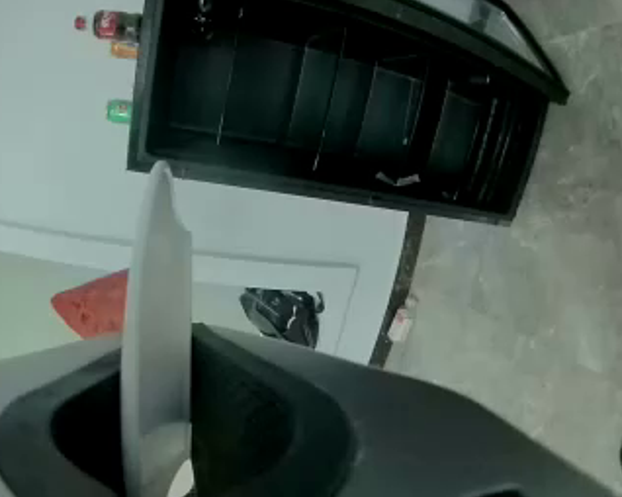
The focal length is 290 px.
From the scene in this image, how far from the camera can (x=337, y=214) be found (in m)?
1.062

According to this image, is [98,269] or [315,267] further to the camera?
[315,267]

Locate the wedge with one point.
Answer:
(92, 312)

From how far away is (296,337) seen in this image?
44.70 inches

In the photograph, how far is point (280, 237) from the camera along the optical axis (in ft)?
3.315

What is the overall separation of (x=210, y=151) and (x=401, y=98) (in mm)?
665

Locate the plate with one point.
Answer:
(151,347)

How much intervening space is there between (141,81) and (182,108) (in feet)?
1.037

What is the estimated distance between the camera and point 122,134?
674 mm

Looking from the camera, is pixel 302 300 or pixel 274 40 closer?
pixel 274 40

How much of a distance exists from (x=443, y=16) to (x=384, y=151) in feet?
1.643

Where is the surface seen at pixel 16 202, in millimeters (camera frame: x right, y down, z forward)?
(-905, -103, 615)

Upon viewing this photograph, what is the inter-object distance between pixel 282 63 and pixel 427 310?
103.1 centimetres

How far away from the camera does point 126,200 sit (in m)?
0.758

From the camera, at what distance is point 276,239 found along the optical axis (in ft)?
3.305

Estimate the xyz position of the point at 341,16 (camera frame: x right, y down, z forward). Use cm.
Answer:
(9.1, -41.8, 47.5)

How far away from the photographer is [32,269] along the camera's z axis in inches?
28.02

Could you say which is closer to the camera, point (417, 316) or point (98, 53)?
point (98, 53)

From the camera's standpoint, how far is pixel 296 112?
792 mm
